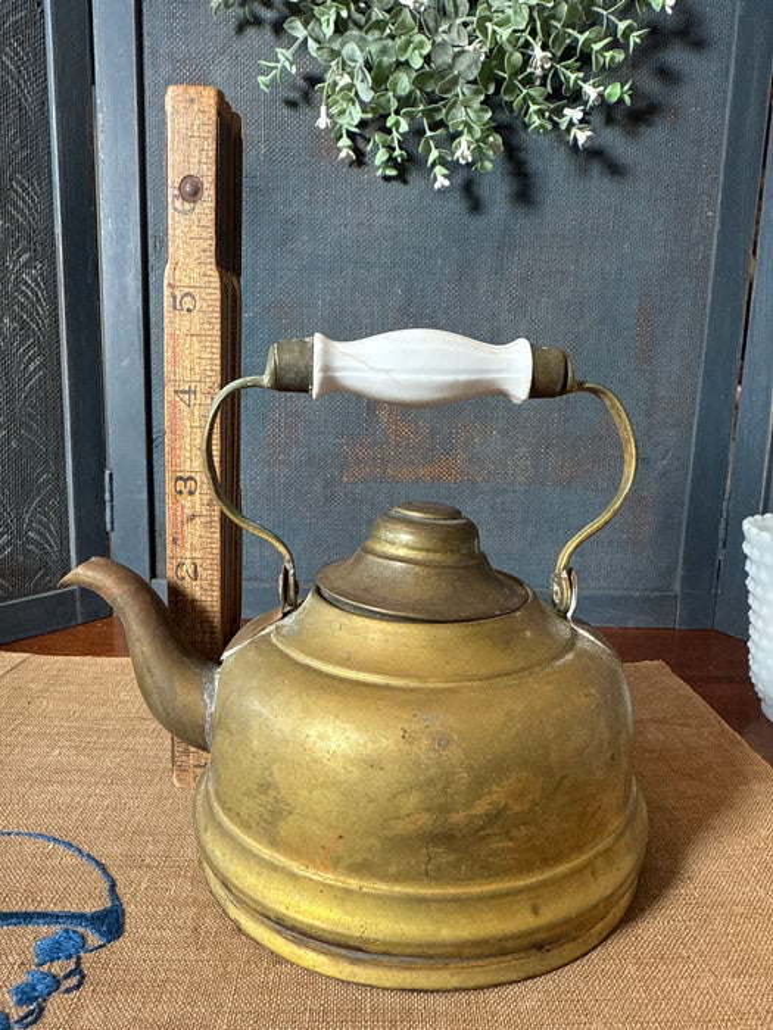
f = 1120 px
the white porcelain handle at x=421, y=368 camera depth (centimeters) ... 27
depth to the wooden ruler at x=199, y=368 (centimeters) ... 33
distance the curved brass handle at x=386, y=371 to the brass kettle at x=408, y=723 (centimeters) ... 9
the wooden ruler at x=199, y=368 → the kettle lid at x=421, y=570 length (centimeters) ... 10
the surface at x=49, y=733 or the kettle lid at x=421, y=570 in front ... kettle lid at x=421, y=570
